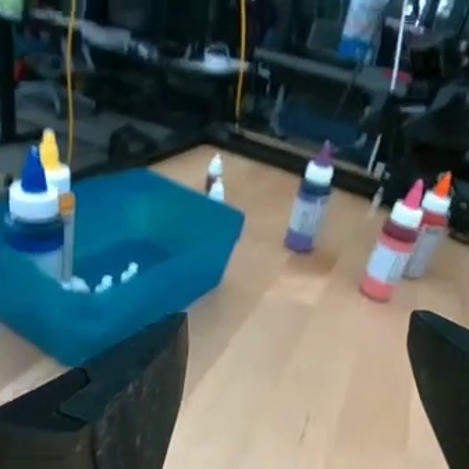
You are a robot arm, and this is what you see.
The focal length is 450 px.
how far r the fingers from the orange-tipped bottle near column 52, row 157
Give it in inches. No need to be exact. Approximately 10in.
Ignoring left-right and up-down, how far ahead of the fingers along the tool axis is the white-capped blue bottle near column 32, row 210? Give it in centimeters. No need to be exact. Approximately 17cm.
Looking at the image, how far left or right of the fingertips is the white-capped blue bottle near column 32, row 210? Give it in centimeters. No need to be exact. 15cm to the left.
